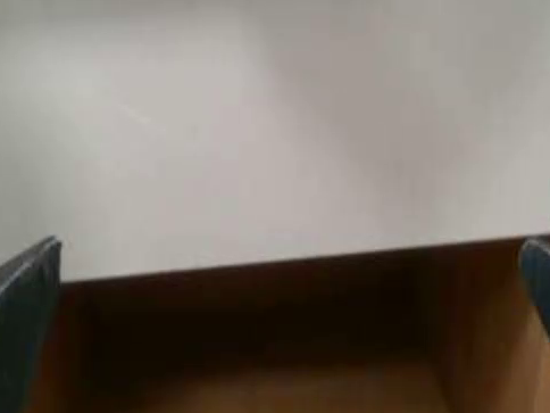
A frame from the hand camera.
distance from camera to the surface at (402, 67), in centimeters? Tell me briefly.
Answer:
The camera is separated from the surface at (402, 67) by 27.0 cm.
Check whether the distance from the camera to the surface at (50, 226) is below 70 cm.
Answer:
Yep.
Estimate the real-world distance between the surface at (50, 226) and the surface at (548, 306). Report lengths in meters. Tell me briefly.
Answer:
Measured point to point, the surface at (50, 226) and the surface at (548, 306) are 0.246 m apart.
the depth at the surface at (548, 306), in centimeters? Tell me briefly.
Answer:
The depth of the surface at (548, 306) is 11.4 cm.
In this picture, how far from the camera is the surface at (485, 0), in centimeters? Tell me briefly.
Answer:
The distance between the lens and the surface at (485, 0) is 26.1 cm.
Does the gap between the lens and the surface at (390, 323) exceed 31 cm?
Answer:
Yep.
